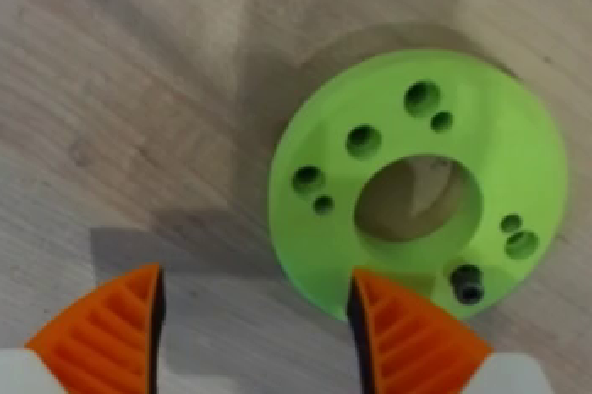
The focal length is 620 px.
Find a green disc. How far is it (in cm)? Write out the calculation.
Pixel: (418, 102)
Edges: (269, 184), (565, 184)
Span in the image = 565 − 269 = 296 px
Real span ≈ 8.6 cm
Depth = focal length × real span / span in the image = 620 × 8.6 / 296 = 18.0 cm
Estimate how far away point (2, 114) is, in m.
0.19
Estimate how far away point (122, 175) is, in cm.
20.2
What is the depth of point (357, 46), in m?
0.18
